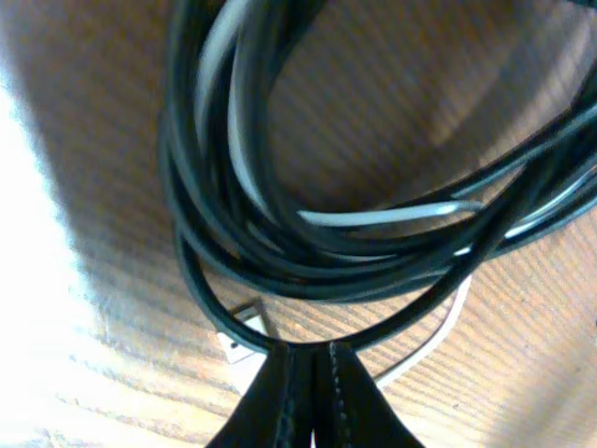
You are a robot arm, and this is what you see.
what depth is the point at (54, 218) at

0.082 m from the camera.

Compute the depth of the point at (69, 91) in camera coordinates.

0.073 m, roughly.

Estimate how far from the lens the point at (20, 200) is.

0.078 m or so.

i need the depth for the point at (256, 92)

Close to 0.077 m.

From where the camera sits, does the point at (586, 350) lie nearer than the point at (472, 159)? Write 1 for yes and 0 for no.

0

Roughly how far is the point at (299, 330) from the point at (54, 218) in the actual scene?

roughly 0.071 m

